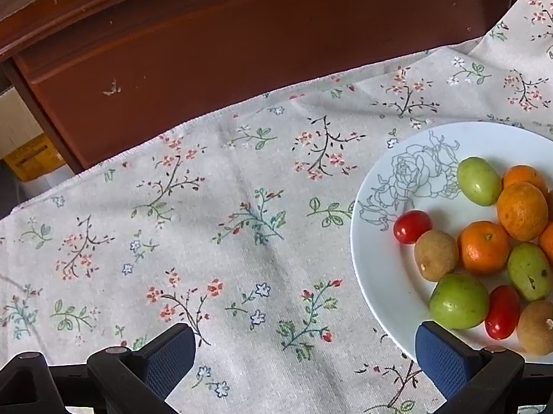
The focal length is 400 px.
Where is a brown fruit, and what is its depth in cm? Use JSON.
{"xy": [436, 254], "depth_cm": 21.4}
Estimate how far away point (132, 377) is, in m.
0.082
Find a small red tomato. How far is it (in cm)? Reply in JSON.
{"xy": [411, 226], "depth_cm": 23.0}
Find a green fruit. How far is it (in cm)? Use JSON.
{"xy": [459, 302], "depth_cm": 19.5}
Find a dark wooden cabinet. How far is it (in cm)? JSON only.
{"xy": [262, 16], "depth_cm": 26.2}
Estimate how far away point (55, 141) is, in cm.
28.6
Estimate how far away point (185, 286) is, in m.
0.248
